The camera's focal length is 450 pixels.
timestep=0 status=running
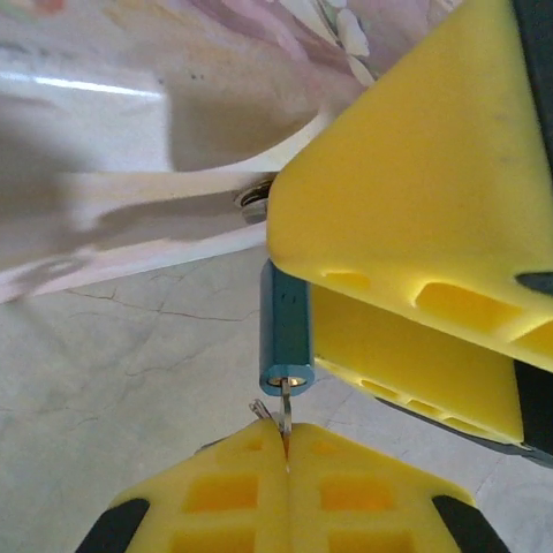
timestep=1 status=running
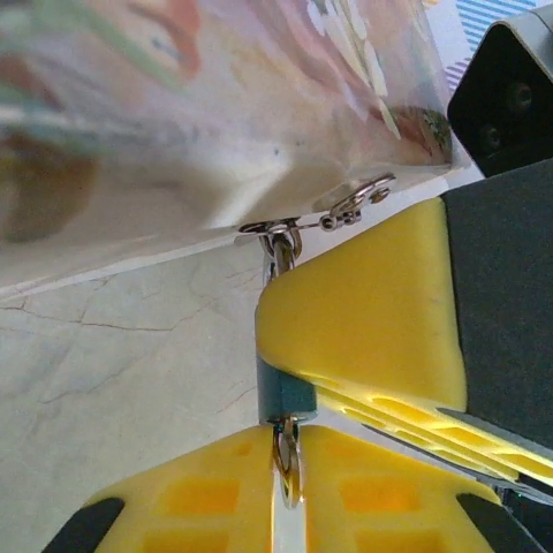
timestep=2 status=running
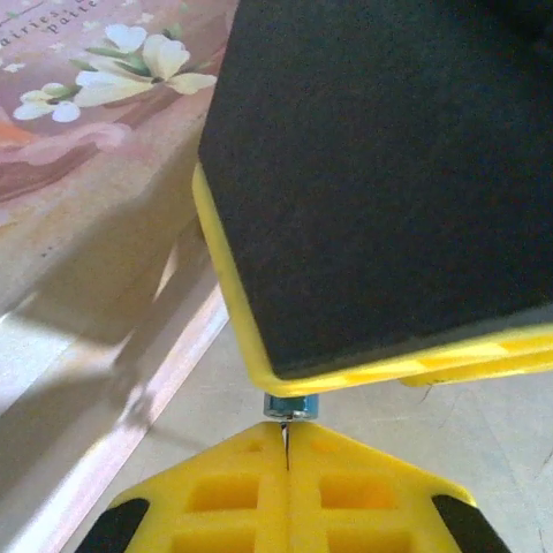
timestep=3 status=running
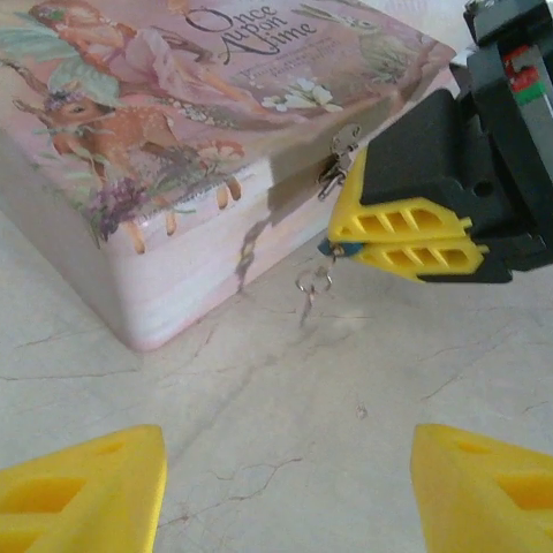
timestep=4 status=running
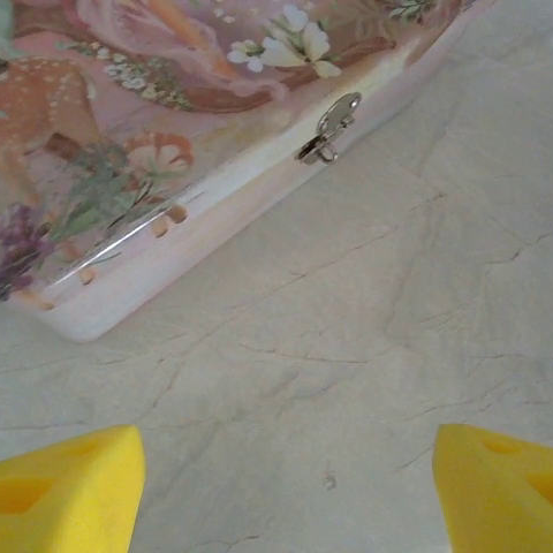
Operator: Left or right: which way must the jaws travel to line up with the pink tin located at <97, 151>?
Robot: left
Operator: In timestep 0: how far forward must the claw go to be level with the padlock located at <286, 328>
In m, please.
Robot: 0.009 meters
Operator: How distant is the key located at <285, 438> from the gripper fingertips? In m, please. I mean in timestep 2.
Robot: 0.011 meters
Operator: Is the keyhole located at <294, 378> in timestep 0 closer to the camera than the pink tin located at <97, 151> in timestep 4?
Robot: yes
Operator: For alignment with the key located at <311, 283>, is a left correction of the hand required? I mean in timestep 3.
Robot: no
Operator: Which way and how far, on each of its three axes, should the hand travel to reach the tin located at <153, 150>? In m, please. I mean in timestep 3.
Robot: 0.052 meters left / 0.040 meters up / 0.112 meters forward
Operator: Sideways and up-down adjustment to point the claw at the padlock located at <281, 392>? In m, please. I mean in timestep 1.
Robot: 0.001 meters left / 0.013 meters up
